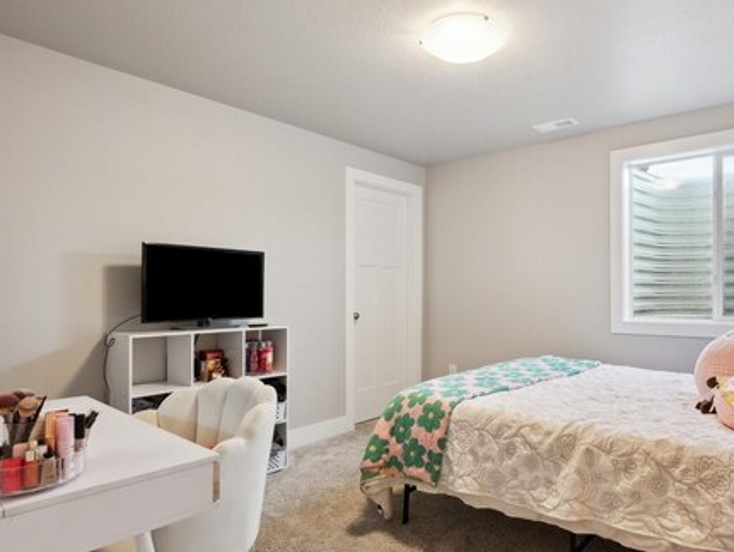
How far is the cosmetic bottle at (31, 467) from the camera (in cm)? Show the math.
Edges: (30, 440), (30, 488)
Actual size ≈ 10.2 cm
Size in pixels = 488 − 440 = 48 px
Focal length ≈ 510 px
Distance = focal length × actual size ÷ size in pixels = 510 × 10.2 ÷ 48 = 108.4 cm
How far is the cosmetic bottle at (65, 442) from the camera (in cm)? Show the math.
Edges: (63, 412), (64, 480)
Actual size ≈ 15.3 cm
Size in pixels = √((64 − 63)² + (480 − 412)²) = 68 px
Distance = focal length × actual size ÷ size in pixels = 510 × 15.3 ÷ 68 = 114.8 cm
